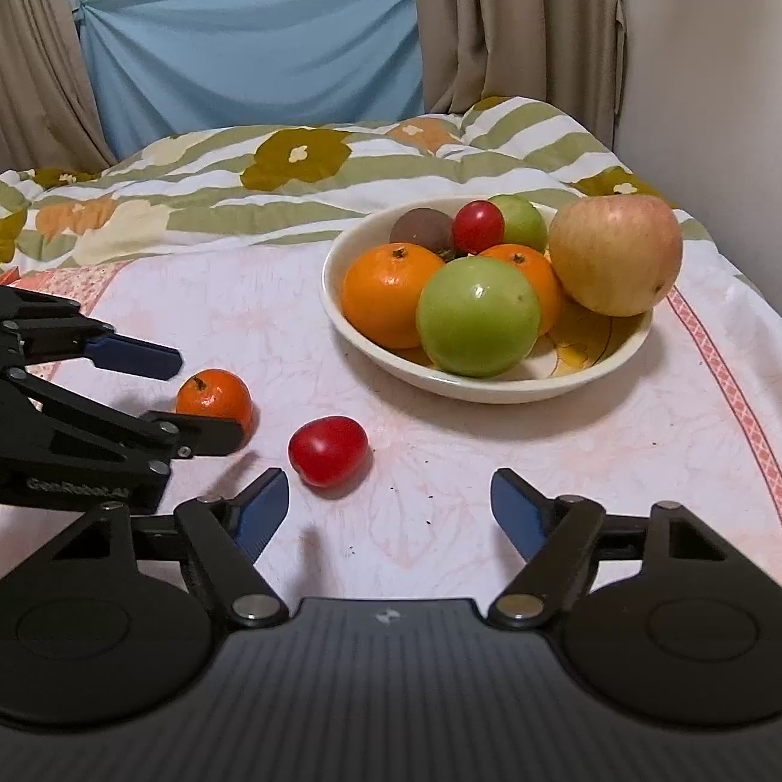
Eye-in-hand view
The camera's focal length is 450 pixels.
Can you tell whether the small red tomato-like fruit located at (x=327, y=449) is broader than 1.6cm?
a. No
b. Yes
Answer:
b
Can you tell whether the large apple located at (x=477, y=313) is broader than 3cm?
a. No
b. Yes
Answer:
b
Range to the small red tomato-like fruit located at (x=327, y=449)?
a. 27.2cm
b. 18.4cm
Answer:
b
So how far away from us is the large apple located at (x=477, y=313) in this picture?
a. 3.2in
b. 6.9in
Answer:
b
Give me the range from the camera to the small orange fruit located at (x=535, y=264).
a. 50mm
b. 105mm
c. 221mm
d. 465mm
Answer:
c
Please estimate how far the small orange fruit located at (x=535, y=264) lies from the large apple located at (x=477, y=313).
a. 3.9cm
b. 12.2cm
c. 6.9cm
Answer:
c
